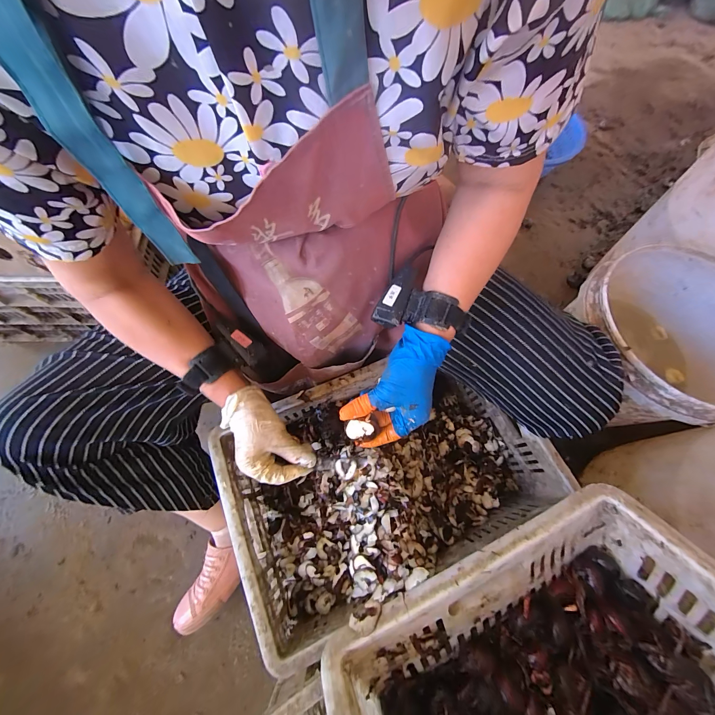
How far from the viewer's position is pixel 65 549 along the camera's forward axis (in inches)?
24.77

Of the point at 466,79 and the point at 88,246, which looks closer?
the point at 466,79

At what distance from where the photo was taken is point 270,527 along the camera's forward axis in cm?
49.8

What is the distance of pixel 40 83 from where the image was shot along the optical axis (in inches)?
5.55

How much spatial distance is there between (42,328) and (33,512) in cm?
41.5

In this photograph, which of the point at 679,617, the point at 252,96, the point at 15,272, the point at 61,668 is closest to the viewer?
the point at 252,96

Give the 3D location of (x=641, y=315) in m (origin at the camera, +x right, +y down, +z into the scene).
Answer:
(0.612, -0.090, 0.657)

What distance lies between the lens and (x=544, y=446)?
45.8 cm

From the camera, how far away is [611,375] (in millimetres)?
391

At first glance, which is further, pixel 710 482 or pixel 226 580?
pixel 226 580

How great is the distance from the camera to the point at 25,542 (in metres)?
0.637

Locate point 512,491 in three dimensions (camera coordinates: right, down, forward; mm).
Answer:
(288, 248, 565)

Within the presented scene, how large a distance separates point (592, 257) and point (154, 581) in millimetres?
1391

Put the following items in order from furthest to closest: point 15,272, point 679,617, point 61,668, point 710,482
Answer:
point 61,668
point 15,272
point 710,482
point 679,617

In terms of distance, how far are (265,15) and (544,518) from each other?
44.8cm

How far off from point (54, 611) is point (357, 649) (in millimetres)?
709

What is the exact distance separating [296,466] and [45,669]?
27.46 inches

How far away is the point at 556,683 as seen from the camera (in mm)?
320

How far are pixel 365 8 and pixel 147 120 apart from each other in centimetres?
13.0

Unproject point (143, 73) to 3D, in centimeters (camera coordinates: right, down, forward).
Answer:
(-11.0, -14.7, 15.8)

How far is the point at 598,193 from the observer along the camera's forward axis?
1.070 metres

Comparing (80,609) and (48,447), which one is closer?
(48,447)

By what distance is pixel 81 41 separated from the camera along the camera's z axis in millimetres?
143
